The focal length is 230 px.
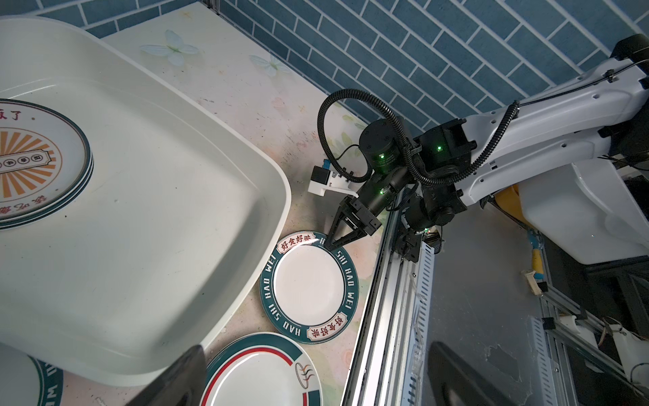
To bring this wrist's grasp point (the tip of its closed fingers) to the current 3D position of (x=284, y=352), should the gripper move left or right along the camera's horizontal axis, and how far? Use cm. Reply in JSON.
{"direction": "left", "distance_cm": 4.7}

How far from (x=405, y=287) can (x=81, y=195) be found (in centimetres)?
58.6

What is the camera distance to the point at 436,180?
0.343 m

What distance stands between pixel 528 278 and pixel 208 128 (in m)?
0.916

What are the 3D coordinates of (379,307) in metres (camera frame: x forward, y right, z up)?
(0.459, 0.129, -0.162)

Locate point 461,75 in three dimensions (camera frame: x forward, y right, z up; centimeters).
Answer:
(59.7, 38.2, 35.8)

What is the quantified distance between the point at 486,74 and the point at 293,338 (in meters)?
0.733

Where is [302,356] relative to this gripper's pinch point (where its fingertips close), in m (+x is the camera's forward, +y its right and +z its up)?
(0.256, -0.019, -0.142)

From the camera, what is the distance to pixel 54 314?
0.265 metres

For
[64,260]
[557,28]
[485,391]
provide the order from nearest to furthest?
[485,391] < [64,260] < [557,28]

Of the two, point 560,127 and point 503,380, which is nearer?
point 560,127

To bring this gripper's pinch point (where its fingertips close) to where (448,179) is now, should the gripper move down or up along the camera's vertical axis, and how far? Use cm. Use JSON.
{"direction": "up", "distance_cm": 10.9}

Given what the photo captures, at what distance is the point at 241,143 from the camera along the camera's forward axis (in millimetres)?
373

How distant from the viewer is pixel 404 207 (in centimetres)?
58.4

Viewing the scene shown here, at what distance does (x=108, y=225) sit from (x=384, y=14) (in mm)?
717

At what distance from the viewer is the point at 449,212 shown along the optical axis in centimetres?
44.7

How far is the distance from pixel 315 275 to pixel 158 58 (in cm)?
55.1

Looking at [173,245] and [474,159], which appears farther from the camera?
[173,245]

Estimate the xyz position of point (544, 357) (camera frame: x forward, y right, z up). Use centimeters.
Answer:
(57.7, 58.4, -32.1)

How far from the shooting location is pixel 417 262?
0.542 m

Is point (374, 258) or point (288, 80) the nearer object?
point (374, 258)

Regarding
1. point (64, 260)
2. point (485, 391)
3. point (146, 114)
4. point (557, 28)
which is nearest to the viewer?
point (485, 391)

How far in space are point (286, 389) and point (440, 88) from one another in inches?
29.81

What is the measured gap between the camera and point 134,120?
0.396 metres

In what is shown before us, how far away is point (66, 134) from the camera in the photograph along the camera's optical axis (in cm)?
33.7

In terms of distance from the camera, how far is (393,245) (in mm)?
528

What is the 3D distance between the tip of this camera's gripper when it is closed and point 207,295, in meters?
0.296
